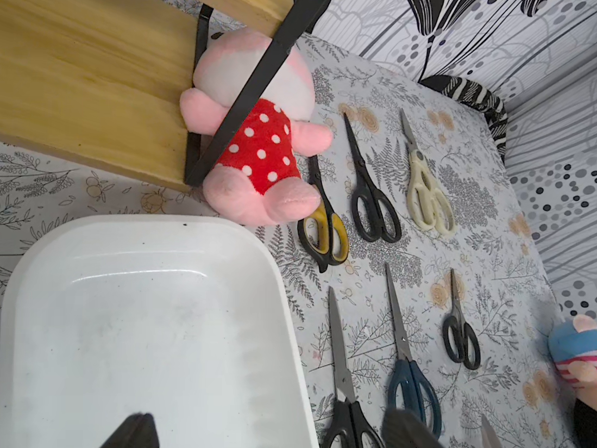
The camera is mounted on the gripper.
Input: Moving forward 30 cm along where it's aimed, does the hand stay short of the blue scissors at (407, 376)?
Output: no
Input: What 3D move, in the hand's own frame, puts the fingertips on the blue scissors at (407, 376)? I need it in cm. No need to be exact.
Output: right by 14 / down by 21 / forward by 20
